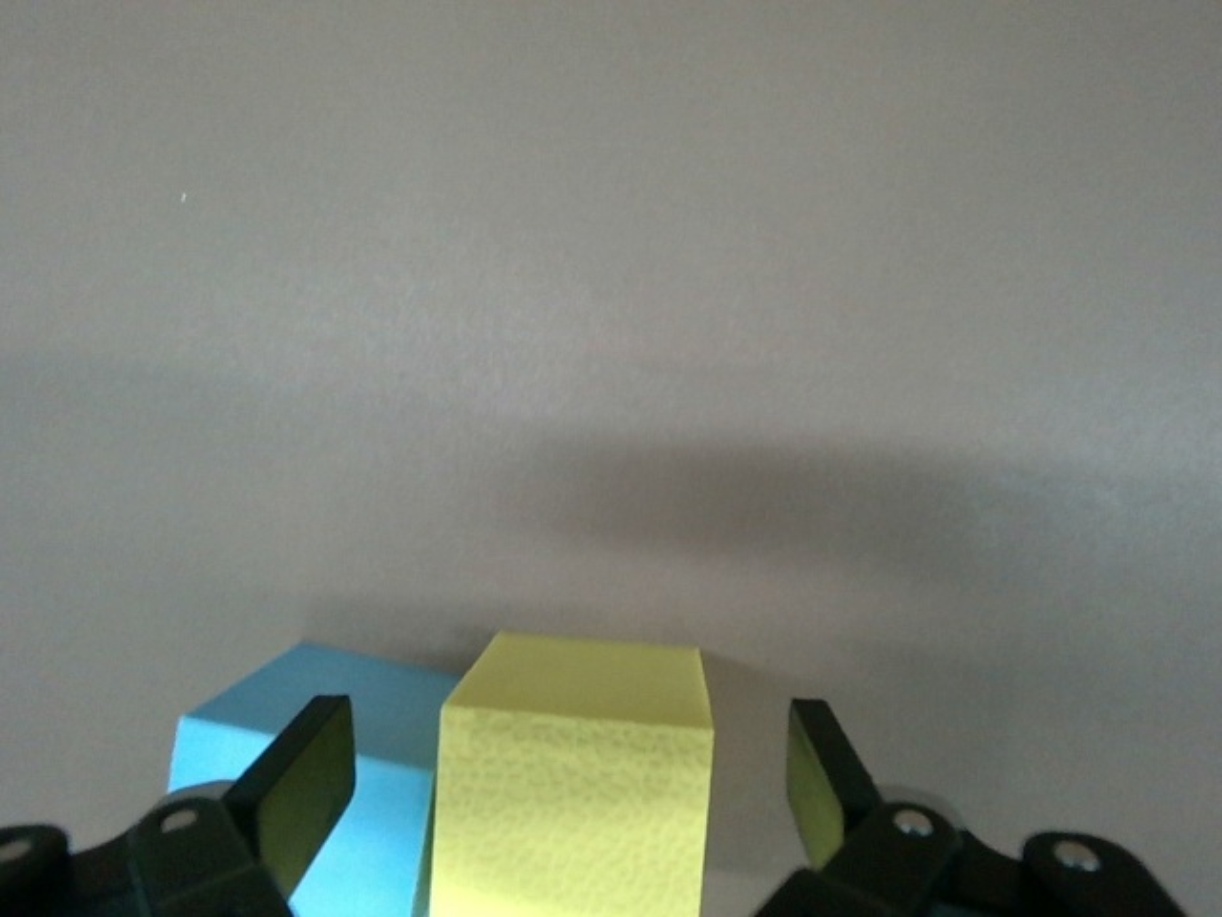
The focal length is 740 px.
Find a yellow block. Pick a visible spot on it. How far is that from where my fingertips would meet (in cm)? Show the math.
Where the fingertips would meet: at (570, 746), depth ≈ 16.4 cm
Yellow block: at (575, 759), depth ≈ 15.9 cm
Forward = object depth - fingertip depth = 15.9 - 16.4 = -0.5 cm
Right of the fingertips ≈ 0.1 cm
Down from the fingertips ≈ 0.1 cm
Straight-line distance = sqrt(forward^2 + right^2 + down^2) = sqrt((-0.5)^2 + 0.1^2 + 0.1^2) = 0.5 cm
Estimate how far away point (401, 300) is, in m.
0.218
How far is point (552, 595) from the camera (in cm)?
22.1
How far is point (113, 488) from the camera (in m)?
0.225
